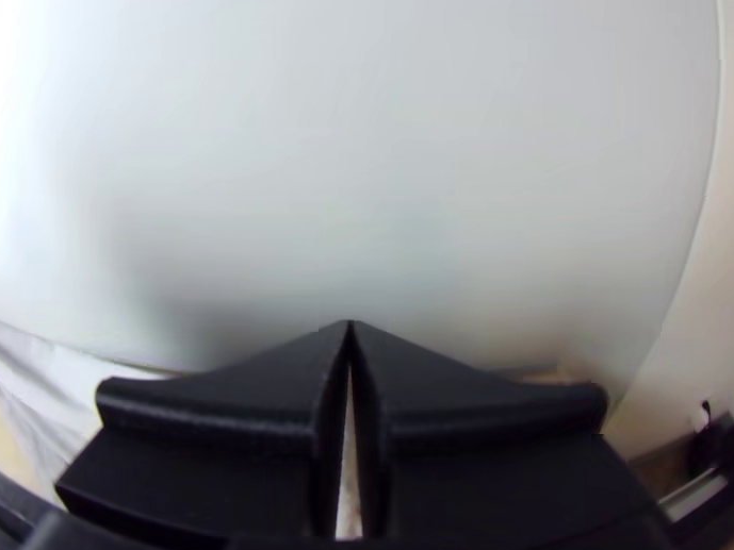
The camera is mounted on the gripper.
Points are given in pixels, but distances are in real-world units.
Length of the straight line joining the point at [200, 417] and the point at [550, 252]?
~53.0 centimeters
I need to know: is the point at [457, 316] over 37 centimeters from the camera?
yes
The point at [550, 252] is how far from the camera?
~48.3 centimeters
I'd like the distance from the camera to the point at [597, 59].
~33.2 centimeters
Guess how far the point at [606, 244] is from the lens.
~47.6 centimeters
Checking: how far is the point at [200, 417] from my camera right now?
~3.7 centimeters
Where along the depth axis is the point at [500, 226], counting from the camera?
~46.0 centimeters
